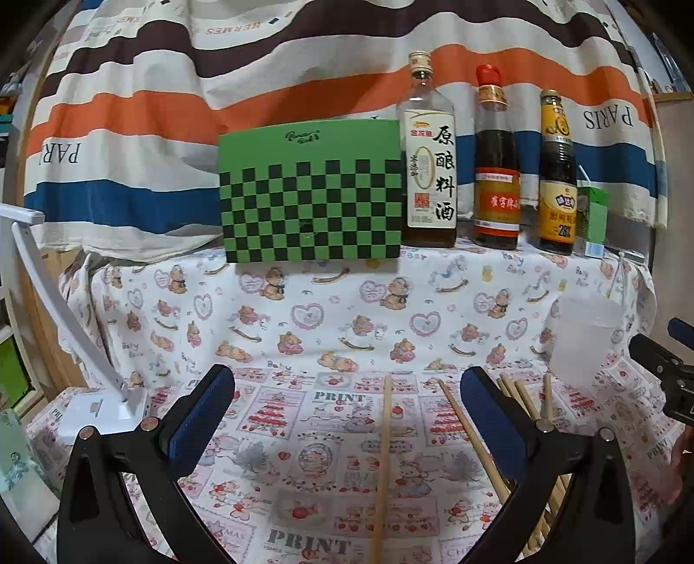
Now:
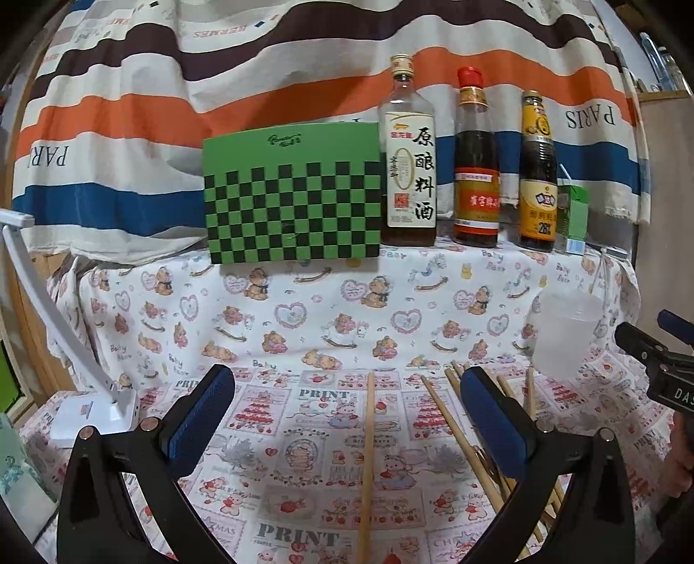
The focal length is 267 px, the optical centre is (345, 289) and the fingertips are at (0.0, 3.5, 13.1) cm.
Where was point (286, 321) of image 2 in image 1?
[302, 322]
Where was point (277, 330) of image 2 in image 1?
[293, 331]
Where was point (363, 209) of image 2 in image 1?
[384, 209]
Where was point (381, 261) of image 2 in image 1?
[401, 262]
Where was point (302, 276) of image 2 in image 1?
[320, 276]
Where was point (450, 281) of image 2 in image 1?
[471, 283]
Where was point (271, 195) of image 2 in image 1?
[288, 193]
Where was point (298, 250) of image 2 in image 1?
[316, 250]
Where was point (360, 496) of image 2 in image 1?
[374, 503]
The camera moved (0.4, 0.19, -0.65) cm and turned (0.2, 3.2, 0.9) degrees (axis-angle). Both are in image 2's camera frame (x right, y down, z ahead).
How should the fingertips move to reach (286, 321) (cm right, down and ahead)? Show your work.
Match in image 1: (302, 322)
Lens distortion: small
Without the rotation = (302, 322) rotated by (-0.2, -3.2, -0.9) degrees = (287, 324)
Shift in y = 324 - 321 = 3 px, too small to triangulate
Depth by eye ≈ 29.6 cm
Right of the camera ≈ -6.7 cm
Down from the camera ≈ 3.6 cm
Offset = (right, down, depth) - fingertips = (-6.7, 3.6, 29.6) - (0.0, 3.5, 13.1) = (-6.7, 0.1, 16.5) cm
Would the fingertips close on that exact spot? no
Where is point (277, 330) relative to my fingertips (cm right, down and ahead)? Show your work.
Match in image 1: (293, 331)
Lens distortion: small
Without the rotation = (293, 331) rotated by (-0.2, -3.2, -0.9) degrees = (278, 333)
Shift in y = 333 - 330 = 3 px, too small to triangulate
Depth by eye ≈ 29.9 cm
Right of the camera ≈ -7.9 cm
Down from the camera ≈ 4.8 cm
Offset = (right, down, depth) - fingertips = (-7.9, 4.8, 29.9) - (0.0, 3.5, 13.1) = (-7.9, 1.3, 16.8) cm
Would the fingertips close on that exact spot? no
